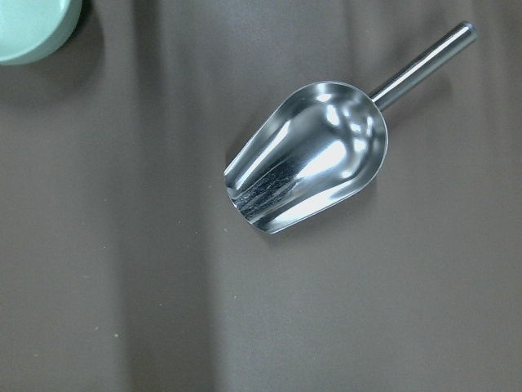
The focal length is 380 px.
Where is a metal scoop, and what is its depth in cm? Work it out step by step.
Pixel: (309, 156)
Edges: (320, 82), (387, 149)
Size in the image = √((387 − 320)² + (149 − 82)²) = 95 px
Real size ≈ 7.8 cm
Distance from the camera = focal length × real size / size in the image = 380 × 7.8 / 95 = 31.2 cm
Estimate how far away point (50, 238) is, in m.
0.35
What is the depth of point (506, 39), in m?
0.34
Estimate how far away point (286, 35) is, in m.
0.35
